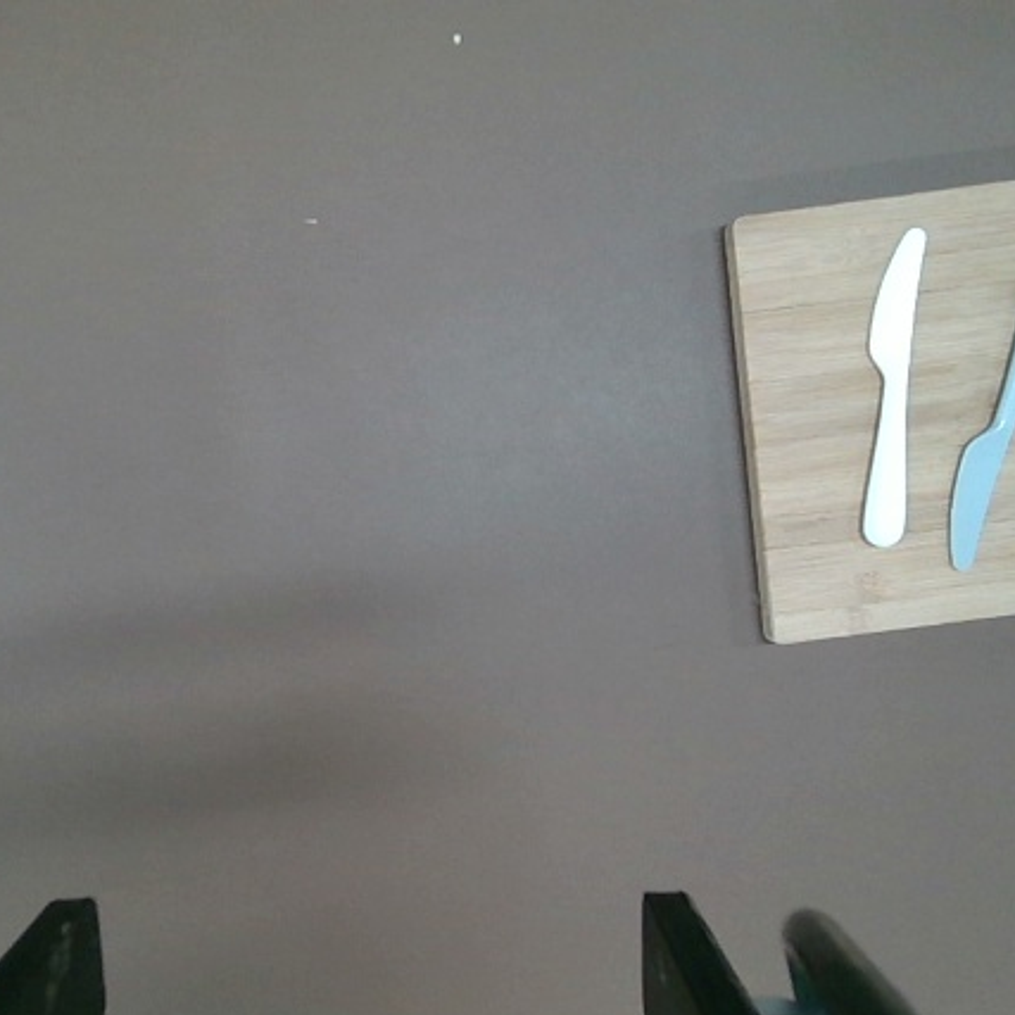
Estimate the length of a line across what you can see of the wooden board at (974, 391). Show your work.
True size: about 23.7 cm
Endpoints: (949, 191), (1002, 613)
Size in the image = sqrt((1002 - 949)^2 + (613 - 191)^2) = 425 px
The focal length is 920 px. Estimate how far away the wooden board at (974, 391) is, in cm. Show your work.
Depth = focal length * true size / size in the image = 920 * 23.7 / 425 = 51.3 cm
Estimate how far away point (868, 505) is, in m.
0.512
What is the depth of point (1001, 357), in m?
0.506
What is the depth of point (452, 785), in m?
0.541
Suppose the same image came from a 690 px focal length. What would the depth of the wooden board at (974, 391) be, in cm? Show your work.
Depth = focal length * true size / size in the image = 690 * 23.7 / 425 = 38.5 cm
